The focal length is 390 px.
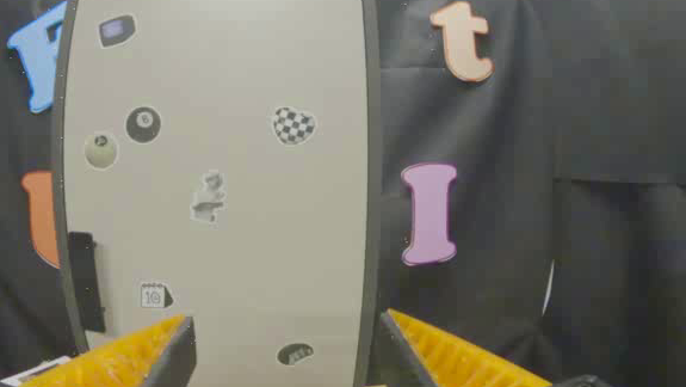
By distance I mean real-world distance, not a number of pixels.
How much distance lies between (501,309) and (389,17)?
3.439 feet

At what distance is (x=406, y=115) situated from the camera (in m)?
0.984

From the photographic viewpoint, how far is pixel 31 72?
735 mm

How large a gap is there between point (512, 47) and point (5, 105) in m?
1.502

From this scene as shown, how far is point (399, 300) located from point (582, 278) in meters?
0.569

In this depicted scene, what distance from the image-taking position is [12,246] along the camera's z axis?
0.735 m

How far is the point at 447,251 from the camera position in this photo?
103.4 centimetres

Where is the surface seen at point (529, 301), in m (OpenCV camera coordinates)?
(0.616, 0.403, 1.094)

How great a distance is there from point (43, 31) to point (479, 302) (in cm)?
156.8

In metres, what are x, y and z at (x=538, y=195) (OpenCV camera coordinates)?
(0.603, 0.016, 1.065)

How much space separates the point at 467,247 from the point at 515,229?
174 millimetres

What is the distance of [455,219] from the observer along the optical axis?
40.67 inches

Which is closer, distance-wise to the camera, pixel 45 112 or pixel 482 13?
pixel 45 112

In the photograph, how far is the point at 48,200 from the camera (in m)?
0.765

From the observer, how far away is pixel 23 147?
742 millimetres

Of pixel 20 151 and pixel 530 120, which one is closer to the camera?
pixel 20 151

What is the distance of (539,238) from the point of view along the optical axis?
1077 mm

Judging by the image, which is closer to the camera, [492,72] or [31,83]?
[31,83]

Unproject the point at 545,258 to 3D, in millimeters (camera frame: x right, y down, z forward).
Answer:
(654, 243, 1084)

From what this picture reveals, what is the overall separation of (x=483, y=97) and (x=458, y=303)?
2.238 ft

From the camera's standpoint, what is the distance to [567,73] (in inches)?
38.16
